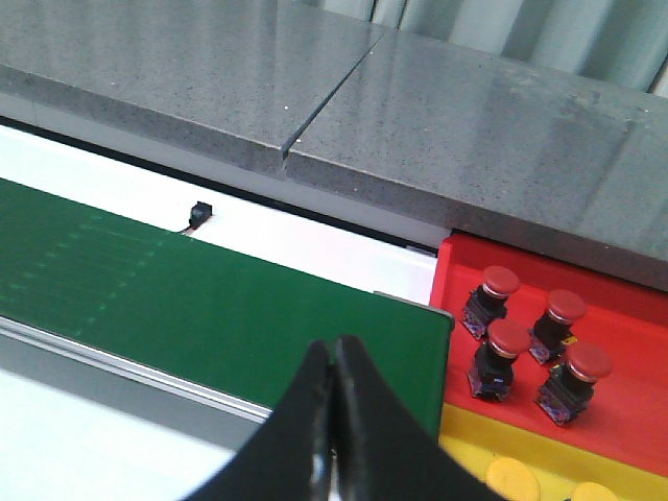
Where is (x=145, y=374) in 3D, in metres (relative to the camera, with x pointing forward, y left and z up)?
(0.387, 0.138, -0.101)

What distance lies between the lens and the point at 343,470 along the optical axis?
9.0cm

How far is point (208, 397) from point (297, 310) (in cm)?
10.7

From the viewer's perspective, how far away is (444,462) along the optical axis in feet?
0.223

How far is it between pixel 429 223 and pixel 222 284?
0.903ft

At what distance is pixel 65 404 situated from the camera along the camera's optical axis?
42.6 centimetres

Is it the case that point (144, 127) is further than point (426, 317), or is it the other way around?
point (144, 127)

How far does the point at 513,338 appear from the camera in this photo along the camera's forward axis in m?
0.448

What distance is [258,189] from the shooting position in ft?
2.220

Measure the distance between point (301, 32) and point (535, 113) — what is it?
1.458 feet

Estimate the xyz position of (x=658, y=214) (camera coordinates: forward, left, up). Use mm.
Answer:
(631, -398, 29)

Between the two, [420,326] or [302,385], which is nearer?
[302,385]

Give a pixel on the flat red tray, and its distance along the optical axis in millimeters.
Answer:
[626, 303], 601 millimeters

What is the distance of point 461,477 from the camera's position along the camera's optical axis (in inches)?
2.54

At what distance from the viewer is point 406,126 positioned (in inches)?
28.21

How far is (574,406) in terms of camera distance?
1.491 ft

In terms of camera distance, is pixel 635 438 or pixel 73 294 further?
pixel 635 438

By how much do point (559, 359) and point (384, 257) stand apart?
222 mm
